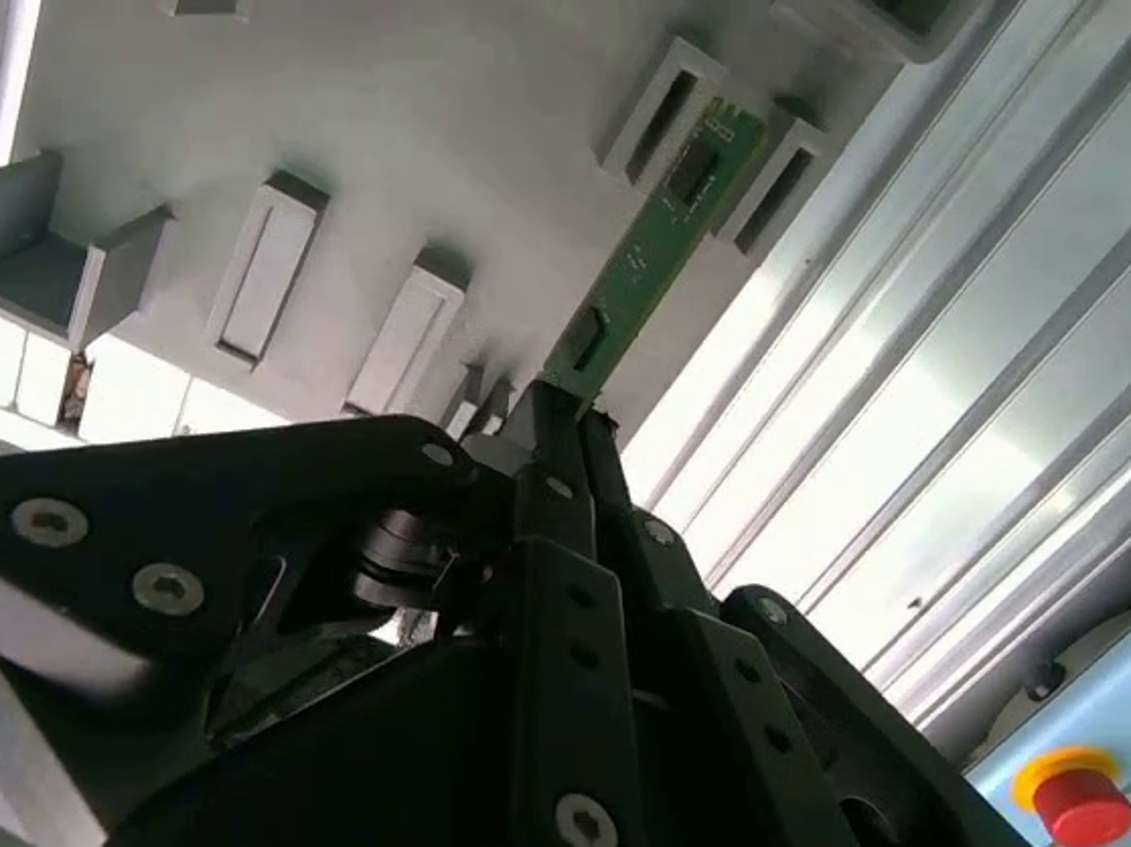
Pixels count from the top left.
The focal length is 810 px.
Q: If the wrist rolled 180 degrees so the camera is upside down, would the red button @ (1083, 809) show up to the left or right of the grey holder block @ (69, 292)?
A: Left
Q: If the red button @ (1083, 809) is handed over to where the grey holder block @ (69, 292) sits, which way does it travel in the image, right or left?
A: Left
